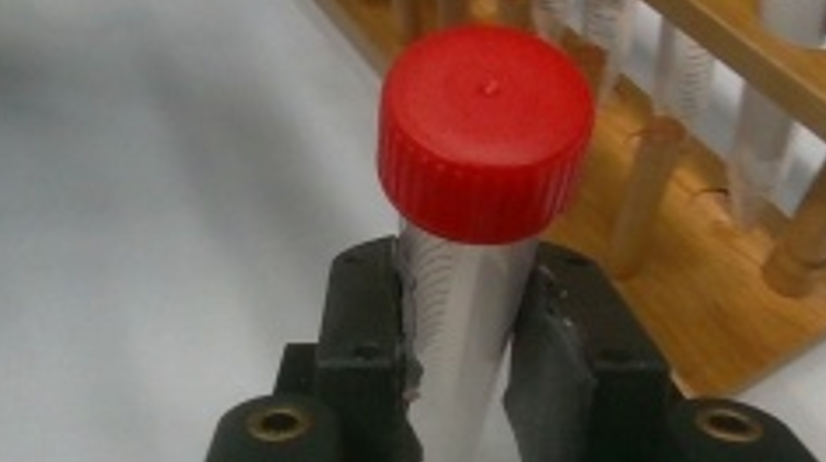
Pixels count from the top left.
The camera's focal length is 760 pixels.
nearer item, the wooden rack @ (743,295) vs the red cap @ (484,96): The red cap
